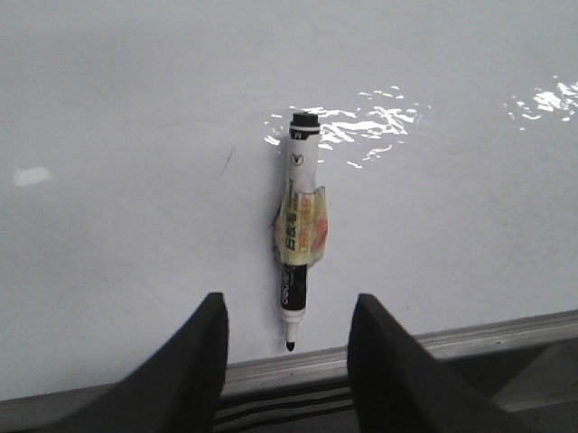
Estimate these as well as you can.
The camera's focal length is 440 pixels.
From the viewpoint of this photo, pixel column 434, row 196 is 0.258 m away.
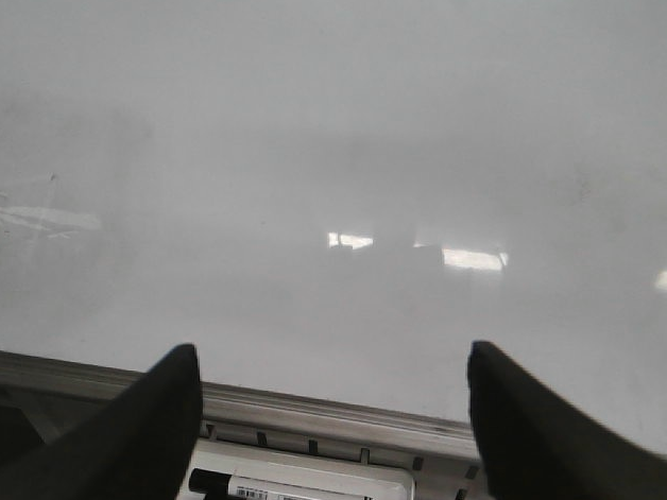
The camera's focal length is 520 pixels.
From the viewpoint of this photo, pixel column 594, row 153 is 0.259 m away.
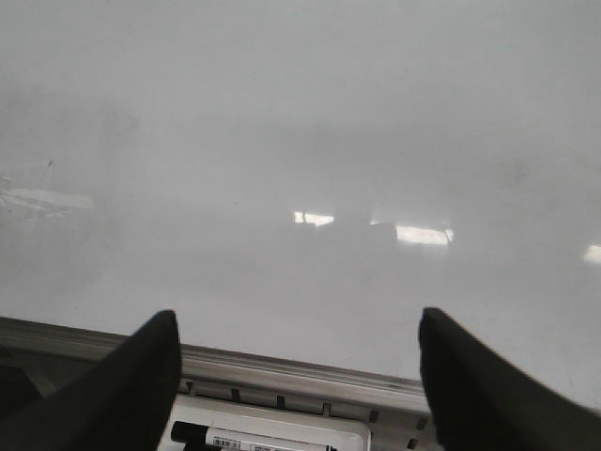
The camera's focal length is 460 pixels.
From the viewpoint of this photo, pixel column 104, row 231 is 0.291 m away.
